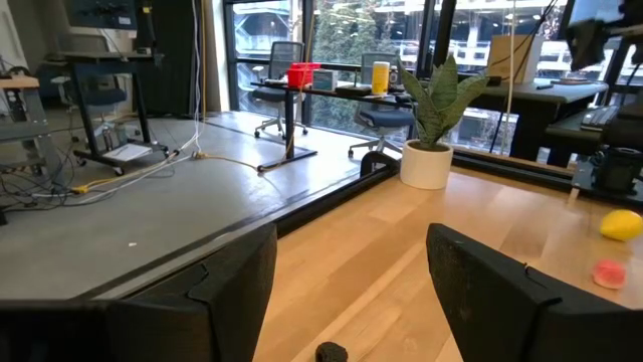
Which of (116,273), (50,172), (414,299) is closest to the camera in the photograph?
(414,299)

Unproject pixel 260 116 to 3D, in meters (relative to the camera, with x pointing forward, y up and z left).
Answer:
(4.616, 0.967, 0.905)

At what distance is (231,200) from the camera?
2286 millimetres

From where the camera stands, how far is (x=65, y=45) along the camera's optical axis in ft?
8.461

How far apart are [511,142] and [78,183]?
288.0 centimetres

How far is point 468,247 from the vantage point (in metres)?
0.084

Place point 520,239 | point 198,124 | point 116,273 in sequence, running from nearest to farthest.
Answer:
point 520,239 → point 116,273 → point 198,124

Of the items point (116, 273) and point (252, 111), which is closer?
point (116, 273)

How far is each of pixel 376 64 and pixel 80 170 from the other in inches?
101.38

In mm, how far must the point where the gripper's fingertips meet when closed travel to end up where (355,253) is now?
329

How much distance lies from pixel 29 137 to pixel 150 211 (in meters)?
1.037

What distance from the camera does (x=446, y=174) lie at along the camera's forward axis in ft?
2.100

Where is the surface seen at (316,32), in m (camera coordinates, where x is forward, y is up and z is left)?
(3.647, 1.706, 0.085)

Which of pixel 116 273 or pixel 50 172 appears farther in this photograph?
pixel 50 172

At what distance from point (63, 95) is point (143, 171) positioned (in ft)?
5.534

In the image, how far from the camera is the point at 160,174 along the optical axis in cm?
268.7

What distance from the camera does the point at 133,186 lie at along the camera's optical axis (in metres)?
2.467

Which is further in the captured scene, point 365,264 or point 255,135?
point 255,135

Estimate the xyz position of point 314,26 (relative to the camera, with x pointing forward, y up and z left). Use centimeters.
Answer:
(364.1, 177.2, 10.7)

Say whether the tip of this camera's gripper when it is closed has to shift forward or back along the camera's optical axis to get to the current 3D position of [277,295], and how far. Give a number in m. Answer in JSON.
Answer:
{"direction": "forward", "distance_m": 0.245}

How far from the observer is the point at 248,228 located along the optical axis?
6.419 ft

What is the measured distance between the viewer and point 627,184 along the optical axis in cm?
58.2

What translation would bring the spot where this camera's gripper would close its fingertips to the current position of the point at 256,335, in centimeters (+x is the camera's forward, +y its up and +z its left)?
(-2.3, -2.1, 2.8)

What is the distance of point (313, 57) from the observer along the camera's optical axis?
147.98 inches

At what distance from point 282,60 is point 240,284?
3.684m

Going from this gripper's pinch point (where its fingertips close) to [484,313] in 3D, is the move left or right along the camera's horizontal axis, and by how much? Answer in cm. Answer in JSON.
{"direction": "right", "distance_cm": 2.7}

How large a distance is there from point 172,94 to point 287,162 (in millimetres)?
2137
